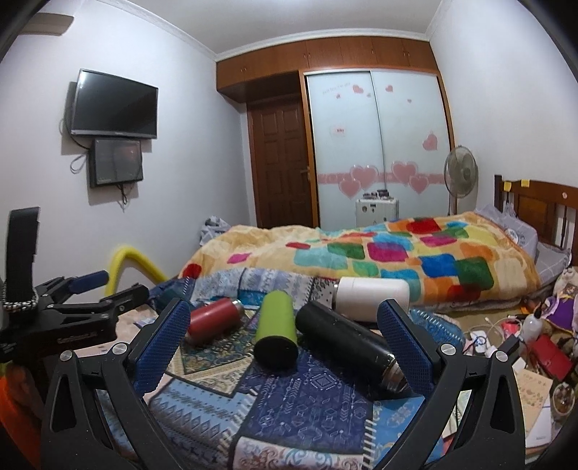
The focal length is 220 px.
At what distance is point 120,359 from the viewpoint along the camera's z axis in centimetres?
5.7

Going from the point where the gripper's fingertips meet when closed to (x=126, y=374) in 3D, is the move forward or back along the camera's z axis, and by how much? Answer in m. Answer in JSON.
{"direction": "back", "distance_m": 0.078}

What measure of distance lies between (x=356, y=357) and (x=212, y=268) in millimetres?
716

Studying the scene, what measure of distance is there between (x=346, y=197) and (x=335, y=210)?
0.591ft

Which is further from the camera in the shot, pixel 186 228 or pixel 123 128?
pixel 186 228

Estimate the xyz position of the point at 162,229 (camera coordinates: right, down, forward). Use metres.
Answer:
(-0.927, -0.081, 1.556)

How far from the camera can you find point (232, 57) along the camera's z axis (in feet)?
6.51

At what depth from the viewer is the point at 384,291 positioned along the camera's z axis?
13.80 inches

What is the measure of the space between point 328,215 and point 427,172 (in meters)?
1.15

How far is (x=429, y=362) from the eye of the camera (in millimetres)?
60

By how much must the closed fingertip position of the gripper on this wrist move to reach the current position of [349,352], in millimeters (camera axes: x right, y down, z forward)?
(86, 110, 128)

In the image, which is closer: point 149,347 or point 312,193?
point 149,347

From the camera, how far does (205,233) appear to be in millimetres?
1951

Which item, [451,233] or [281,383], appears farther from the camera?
[451,233]

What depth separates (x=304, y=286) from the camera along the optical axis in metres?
0.66

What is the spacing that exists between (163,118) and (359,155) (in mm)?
1835

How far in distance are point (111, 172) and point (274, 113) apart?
231.9cm

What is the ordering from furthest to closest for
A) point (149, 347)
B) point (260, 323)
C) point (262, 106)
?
point (262, 106) > point (260, 323) > point (149, 347)

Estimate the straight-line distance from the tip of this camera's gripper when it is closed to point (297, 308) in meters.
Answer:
0.54

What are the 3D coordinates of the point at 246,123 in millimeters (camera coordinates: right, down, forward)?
(-510, -1631, 2812)

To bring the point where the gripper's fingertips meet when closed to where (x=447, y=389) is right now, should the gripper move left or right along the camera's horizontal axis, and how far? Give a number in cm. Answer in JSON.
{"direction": "right", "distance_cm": 5.0}

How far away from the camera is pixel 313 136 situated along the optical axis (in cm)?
209.2

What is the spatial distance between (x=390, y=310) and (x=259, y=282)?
23.92 inches

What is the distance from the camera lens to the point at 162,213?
154.6cm

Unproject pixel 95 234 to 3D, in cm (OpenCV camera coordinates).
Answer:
(-110.2, -3.0, 97.2)

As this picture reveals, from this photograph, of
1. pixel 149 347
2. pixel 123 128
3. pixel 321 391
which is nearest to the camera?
pixel 149 347

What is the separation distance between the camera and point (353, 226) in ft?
7.23
